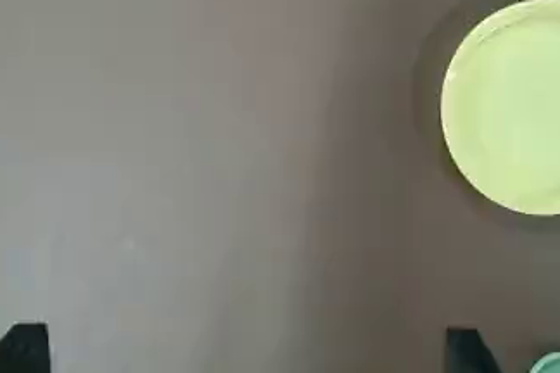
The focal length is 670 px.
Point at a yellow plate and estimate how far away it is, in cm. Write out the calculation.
Location: (547, 109)
Opposite edges: (545, 0), (545, 214)
Span in the image = 214 - 0 = 214 px
Real span ≈ 18.6 cm
Distance from the camera = focal length · real span / span in the image = 670 · 18.6 / 214 = 58.2 cm
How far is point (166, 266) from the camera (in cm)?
57.4
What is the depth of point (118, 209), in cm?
57.2
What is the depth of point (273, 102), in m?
0.58
